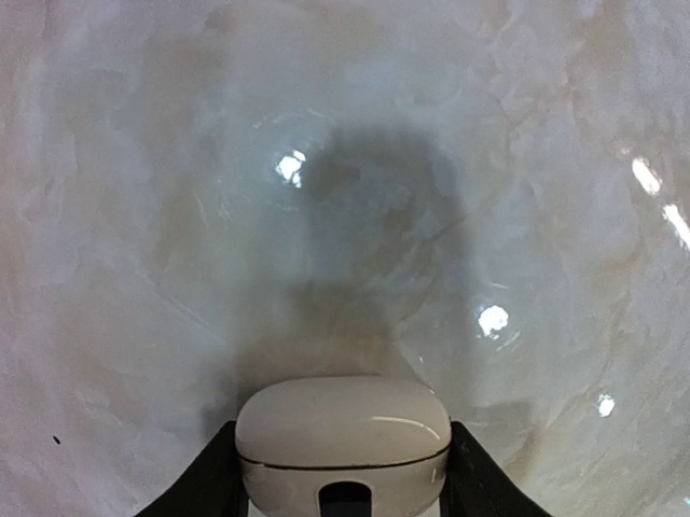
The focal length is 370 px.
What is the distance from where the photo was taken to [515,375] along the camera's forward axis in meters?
0.096

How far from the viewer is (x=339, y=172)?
0.086 meters

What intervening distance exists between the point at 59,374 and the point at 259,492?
3.35 inches

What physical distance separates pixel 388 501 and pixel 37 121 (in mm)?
142

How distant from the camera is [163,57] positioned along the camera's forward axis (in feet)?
0.262

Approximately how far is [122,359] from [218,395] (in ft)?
0.104

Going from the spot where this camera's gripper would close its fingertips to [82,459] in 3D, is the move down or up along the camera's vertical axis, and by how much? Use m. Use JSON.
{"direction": "down", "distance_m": 0.026}

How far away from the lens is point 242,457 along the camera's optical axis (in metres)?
0.073

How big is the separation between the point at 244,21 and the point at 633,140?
4.64 inches

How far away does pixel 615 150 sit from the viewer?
8.5 centimetres

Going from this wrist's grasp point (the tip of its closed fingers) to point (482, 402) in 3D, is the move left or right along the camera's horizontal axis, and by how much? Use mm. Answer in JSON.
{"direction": "right", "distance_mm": 41}

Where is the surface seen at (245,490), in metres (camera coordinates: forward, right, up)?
(0.063, -0.020, -0.049)

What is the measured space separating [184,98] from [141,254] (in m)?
0.043

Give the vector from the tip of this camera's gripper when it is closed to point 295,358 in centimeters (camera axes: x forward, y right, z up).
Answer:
(0.1, -1.2, 2.5)

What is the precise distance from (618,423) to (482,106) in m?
0.124

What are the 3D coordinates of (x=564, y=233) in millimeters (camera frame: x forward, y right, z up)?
(89, 62, 6)

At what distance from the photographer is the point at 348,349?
0.306ft

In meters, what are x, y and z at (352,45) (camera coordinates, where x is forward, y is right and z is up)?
(0.081, 0.002, 0.051)

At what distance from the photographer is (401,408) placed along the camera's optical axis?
75mm

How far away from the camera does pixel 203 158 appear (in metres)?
0.085

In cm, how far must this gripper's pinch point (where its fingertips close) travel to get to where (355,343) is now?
3.0

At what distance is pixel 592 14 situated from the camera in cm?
7.8
